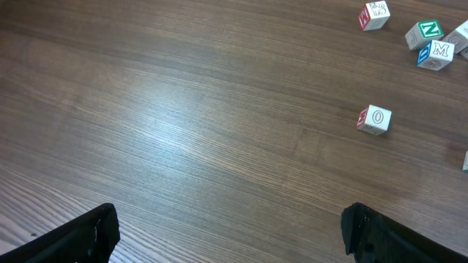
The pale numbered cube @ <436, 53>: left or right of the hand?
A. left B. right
B
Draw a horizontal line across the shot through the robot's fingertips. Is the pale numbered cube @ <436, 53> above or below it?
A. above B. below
A
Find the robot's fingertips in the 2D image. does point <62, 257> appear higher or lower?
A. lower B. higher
A
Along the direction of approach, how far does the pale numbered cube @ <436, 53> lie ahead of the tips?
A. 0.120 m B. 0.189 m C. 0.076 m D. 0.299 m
D
